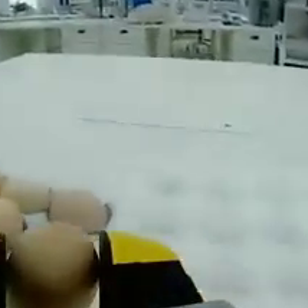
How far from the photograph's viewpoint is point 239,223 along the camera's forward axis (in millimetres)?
278

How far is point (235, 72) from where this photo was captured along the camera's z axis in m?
0.843

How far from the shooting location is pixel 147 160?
1.244ft

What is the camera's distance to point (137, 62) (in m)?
0.920

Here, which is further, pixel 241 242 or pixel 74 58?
pixel 74 58

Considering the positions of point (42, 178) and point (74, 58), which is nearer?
point (42, 178)

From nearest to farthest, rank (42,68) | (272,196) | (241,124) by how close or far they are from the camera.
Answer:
(272,196), (241,124), (42,68)

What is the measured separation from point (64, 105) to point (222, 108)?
29.8 centimetres

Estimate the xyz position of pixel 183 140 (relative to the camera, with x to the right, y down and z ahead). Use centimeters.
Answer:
(4.2, -1.8, 43.5)

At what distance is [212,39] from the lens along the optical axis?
2636 millimetres

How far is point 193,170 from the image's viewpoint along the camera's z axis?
0.362 m

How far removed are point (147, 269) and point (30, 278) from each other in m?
0.038

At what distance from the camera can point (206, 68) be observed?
878 mm

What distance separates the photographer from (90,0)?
16.658 feet

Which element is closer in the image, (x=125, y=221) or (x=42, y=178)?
(x=125, y=221)

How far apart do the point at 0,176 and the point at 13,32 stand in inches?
129.82

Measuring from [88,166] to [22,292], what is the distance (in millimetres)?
269

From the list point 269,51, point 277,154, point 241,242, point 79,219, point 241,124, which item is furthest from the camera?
point 269,51

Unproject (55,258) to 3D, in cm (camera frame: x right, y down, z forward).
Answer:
(-3.1, 3.7, 9.7)

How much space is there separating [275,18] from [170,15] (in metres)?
1.202

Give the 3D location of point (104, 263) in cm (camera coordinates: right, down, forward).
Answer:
(-1.4, 3.8, 9.9)

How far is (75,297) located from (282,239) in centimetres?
21.8

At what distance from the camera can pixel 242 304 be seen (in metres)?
0.196
